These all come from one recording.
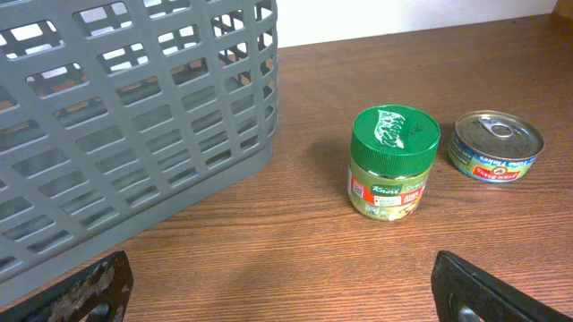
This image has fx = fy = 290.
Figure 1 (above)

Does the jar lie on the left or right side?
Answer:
right
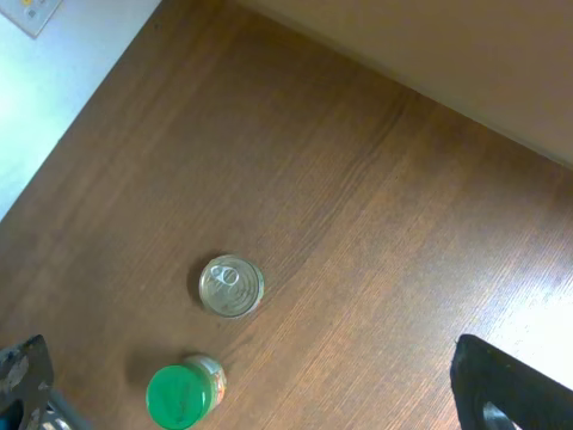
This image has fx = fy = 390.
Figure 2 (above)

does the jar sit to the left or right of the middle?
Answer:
left
